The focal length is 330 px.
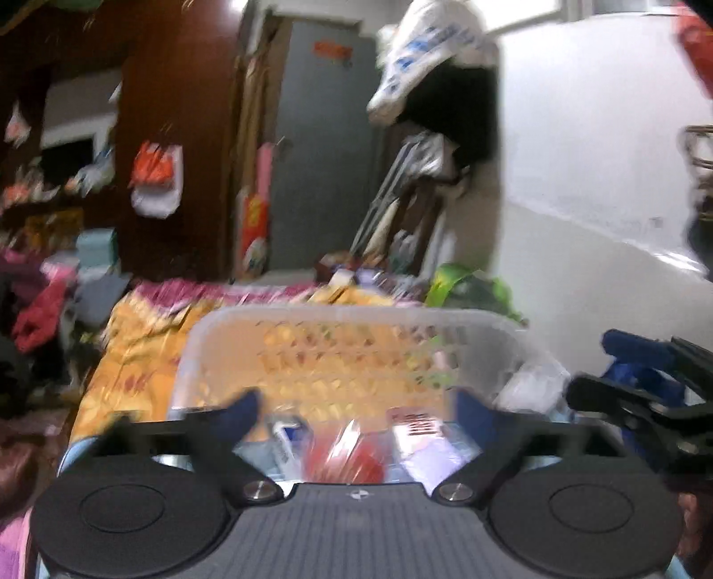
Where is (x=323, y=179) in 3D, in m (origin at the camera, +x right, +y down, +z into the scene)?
(-0.251, -1.039, 2.368)

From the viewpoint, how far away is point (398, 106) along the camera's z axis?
2.884ft

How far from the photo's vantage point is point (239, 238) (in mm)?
2246

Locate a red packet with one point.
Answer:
(352, 455)

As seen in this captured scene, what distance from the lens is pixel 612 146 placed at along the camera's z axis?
1.901 ft

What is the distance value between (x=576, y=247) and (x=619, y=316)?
23.1cm

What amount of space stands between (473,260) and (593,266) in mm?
574

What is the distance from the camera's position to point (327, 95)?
204.2cm

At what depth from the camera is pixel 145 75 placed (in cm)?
136.5

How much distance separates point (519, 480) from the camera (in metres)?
0.059

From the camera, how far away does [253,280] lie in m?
2.410

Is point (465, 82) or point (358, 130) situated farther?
point (358, 130)

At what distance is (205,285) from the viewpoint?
1073mm

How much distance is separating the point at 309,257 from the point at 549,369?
2.478 meters

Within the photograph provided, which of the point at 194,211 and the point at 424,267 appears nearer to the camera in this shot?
the point at 424,267

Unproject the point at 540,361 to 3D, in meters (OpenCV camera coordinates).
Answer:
(0.161, 0.040, 0.258)

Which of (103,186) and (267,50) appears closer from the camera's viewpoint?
(103,186)

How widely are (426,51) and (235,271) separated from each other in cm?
199.1
